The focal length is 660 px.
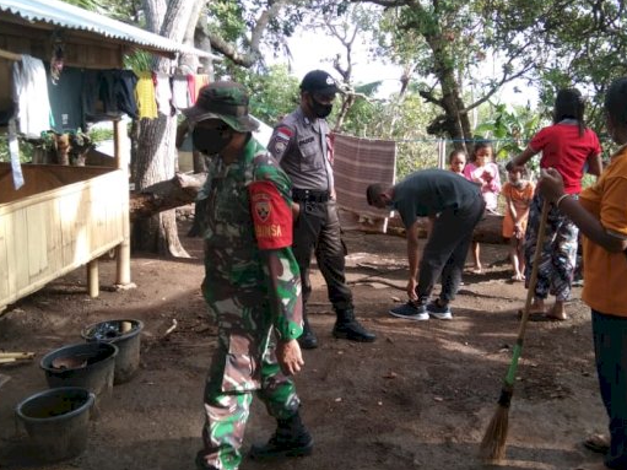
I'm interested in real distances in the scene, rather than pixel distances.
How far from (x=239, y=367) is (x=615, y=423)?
1.77 meters

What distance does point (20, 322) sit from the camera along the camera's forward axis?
5901mm

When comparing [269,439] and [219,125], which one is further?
[269,439]

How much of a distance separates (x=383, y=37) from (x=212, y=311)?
66.4ft

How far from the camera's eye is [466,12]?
11452 millimetres

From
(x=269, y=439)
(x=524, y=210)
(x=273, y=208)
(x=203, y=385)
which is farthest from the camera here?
(x=524, y=210)

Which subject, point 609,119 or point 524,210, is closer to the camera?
point 609,119

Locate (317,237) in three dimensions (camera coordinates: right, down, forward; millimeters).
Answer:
(27, 17, 5075)

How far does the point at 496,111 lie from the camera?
1219cm

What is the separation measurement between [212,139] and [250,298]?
70cm

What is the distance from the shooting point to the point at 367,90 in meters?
23.5

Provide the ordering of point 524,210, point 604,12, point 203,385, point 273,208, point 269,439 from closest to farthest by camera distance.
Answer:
point 273,208 < point 269,439 < point 203,385 < point 524,210 < point 604,12

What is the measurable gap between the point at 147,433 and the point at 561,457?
233cm

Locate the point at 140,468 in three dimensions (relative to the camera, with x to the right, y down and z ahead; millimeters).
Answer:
(-910, 1224, 3489)

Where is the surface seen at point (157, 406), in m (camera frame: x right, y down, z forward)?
(-1.00, 1.10, 4.26)

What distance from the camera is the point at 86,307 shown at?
6.48m

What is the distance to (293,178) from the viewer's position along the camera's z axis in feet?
16.1

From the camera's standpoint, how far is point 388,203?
18.7 feet

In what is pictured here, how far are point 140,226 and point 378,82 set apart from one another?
17.3m

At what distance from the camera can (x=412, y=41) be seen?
17.4 m

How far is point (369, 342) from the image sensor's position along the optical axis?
5.47 meters

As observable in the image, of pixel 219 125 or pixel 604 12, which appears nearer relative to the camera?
pixel 219 125

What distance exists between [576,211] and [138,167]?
6.75 metres
